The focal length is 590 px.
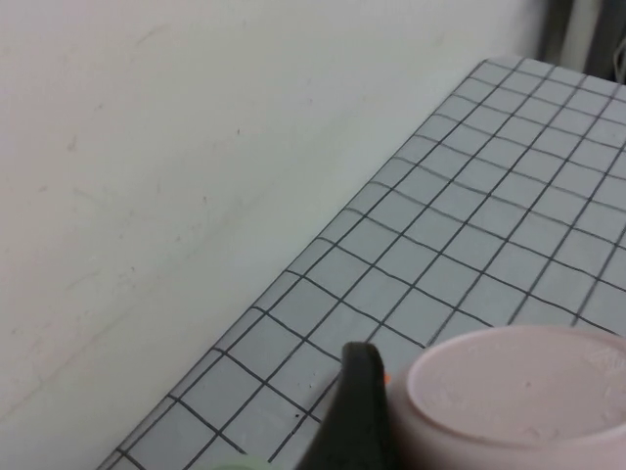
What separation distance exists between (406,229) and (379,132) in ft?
0.365

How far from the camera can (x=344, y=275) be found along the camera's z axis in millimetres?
606

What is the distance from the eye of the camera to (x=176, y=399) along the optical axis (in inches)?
19.88

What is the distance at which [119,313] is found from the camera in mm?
435

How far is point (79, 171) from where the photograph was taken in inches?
13.75

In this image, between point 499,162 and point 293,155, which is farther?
point 499,162

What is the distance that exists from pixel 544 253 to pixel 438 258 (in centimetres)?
10.9

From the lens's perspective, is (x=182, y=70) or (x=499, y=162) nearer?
(x=182, y=70)

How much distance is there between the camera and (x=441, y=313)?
56.3 centimetres

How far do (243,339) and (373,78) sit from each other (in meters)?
0.282

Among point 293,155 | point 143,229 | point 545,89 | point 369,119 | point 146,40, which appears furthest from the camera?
point 545,89

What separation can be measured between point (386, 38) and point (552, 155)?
1.004 feet

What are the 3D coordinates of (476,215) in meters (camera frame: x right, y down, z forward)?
(0.181, -0.028, 0.669)

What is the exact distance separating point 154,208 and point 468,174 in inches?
17.32

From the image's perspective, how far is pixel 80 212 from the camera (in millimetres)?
363

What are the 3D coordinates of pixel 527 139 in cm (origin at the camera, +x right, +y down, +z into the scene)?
(27.9, -13.3, 78.6)

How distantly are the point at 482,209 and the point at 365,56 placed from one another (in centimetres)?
23.3

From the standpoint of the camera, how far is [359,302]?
0.577 m

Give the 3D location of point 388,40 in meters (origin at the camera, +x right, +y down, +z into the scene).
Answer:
(0.071, -0.195, 0.581)

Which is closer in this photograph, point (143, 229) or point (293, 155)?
point (143, 229)

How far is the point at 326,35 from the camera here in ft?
1.583

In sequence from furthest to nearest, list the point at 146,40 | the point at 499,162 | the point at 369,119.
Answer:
the point at 499,162 → the point at 369,119 → the point at 146,40

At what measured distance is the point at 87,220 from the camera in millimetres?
370
